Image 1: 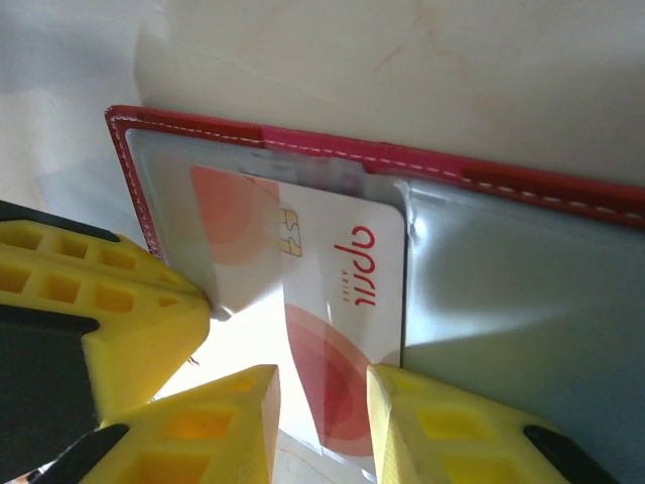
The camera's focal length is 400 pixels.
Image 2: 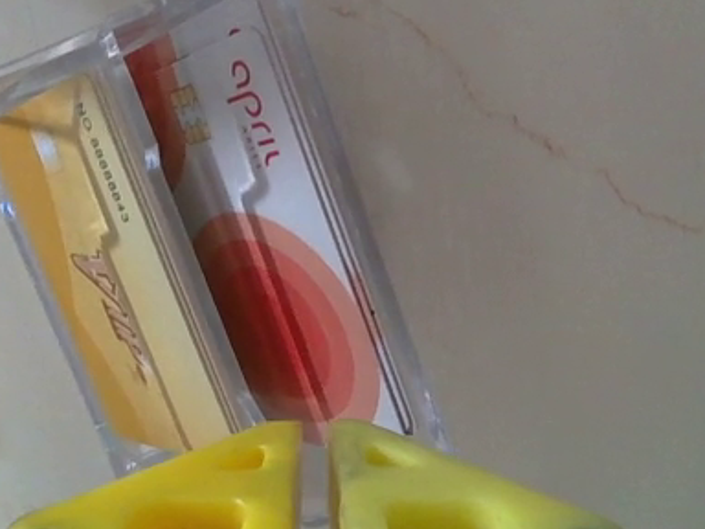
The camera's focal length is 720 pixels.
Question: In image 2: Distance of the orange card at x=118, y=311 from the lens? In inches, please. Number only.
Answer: 6.2

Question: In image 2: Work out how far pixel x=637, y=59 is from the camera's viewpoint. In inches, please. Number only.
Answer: 7.4

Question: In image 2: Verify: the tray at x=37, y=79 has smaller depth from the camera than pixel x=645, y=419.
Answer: Yes.

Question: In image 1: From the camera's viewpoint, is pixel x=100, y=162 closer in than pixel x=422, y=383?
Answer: No.

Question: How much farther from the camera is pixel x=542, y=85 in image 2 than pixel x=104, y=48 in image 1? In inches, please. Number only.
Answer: 3.0

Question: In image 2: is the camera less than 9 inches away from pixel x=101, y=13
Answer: Yes.

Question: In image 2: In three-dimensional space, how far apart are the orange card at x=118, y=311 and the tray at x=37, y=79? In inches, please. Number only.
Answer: 2.1

